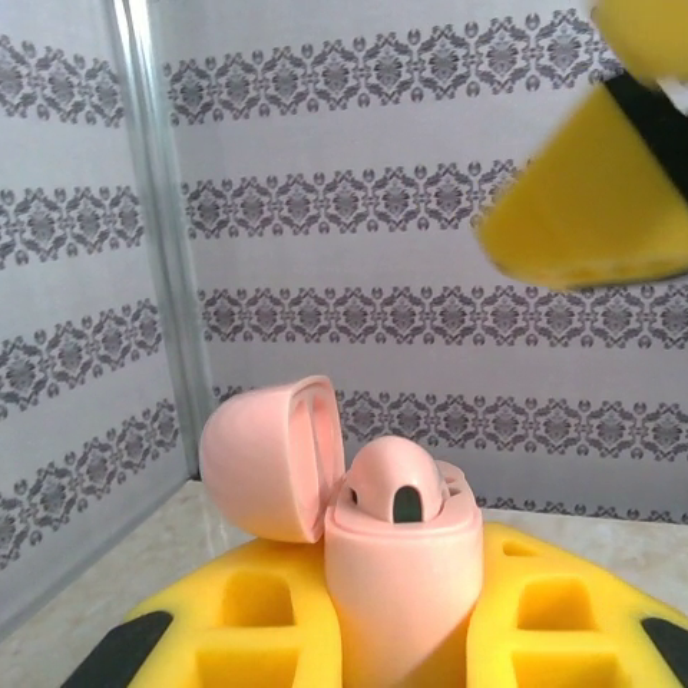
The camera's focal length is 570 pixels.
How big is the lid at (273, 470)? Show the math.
Real span ~ 2.0 cm
Endpoints: (263, 390), (283, 541)
Span in the image = sqrt((283 - 263)**2 + (541 - 390)**2) = 152 px
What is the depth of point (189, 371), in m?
0.746
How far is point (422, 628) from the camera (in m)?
0.063
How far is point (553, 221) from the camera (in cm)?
14.5
